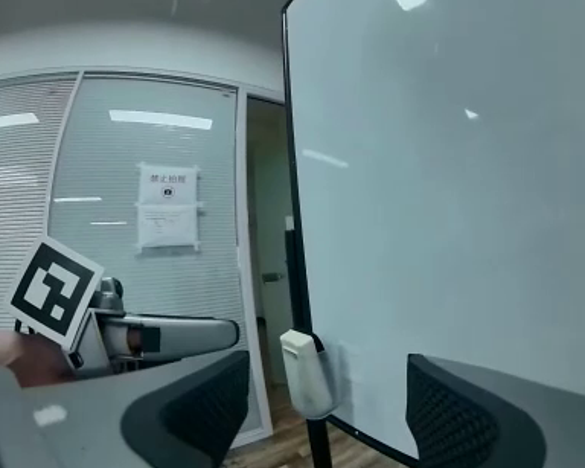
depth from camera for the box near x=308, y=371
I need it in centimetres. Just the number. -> 25.5
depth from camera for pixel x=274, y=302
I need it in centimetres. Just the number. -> 148.9
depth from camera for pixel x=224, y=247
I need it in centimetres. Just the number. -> 133.2
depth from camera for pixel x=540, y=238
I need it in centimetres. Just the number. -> 10.9
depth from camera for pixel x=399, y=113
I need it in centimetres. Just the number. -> 21.4
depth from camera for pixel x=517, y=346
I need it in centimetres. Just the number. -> 11.5
